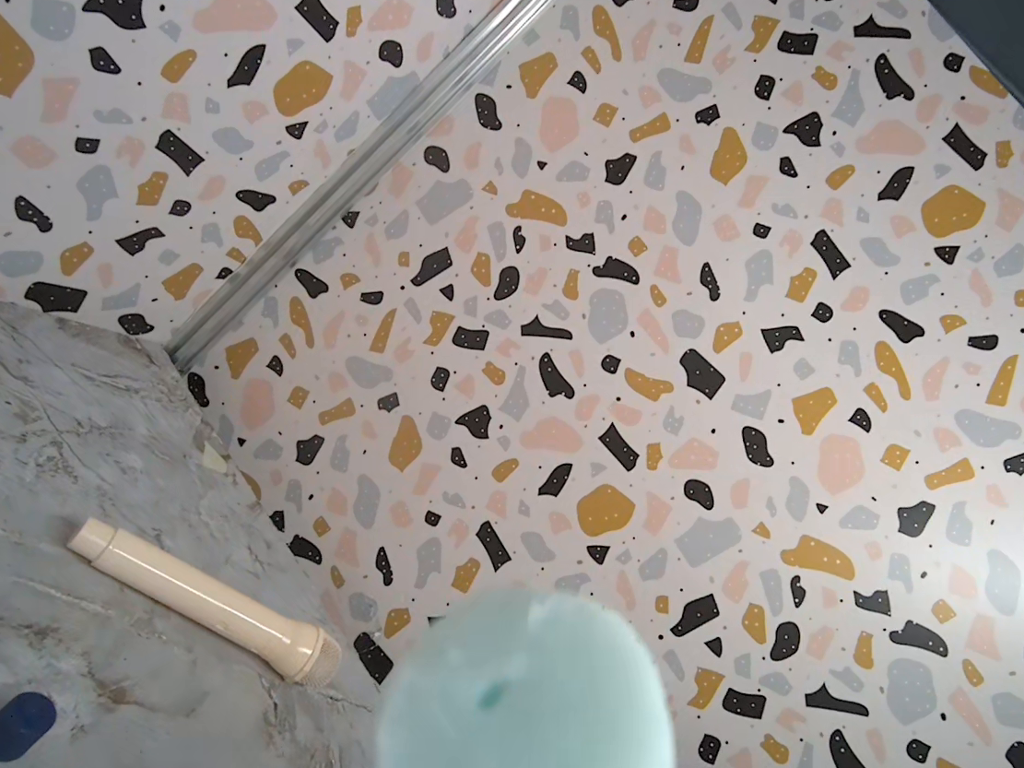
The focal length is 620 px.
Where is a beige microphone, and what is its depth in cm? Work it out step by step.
Position in the image: (203, 587)
Opposite edges: (72, 536), (334, 671)
Size in the image = √((334 - 72)² + (671 - 536)²) = 295 px
Actual size ≈ 22.8 cm
Distance = focal length · actual size / size in the image = 620 · 22.8 / 295 = 47.9 cm
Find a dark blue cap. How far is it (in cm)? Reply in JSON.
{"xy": [17, 726], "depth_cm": 33.5}
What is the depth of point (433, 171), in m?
0.770
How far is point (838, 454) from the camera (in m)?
0.690
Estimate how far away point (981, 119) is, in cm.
69.5
